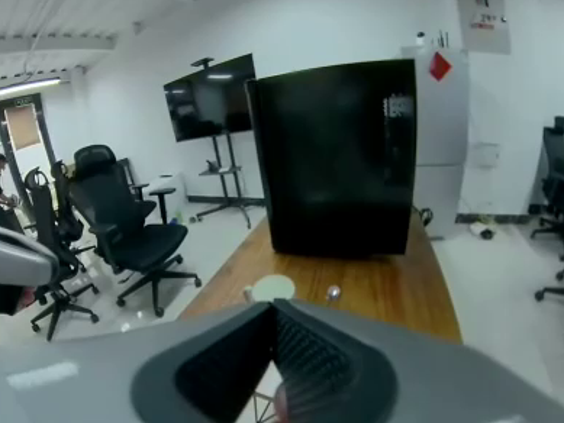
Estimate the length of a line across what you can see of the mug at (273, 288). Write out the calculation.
Real size ≈ 9.7 cm
Edges: (245, 288), (295, 288)
Apparent size = 295 - 245 = 50 px
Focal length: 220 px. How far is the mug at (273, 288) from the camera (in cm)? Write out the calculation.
Depth = focal length * real size / apparent size = 220 * 9.7 / 50 = 42.7 cm
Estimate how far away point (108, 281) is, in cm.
163.3
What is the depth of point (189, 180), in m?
2.968
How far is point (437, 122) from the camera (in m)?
1.276
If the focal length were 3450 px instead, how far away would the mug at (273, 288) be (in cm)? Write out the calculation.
Depth = focal length * real size / apparent size = 3450 * 9.7 / 50 = 669.3 cm
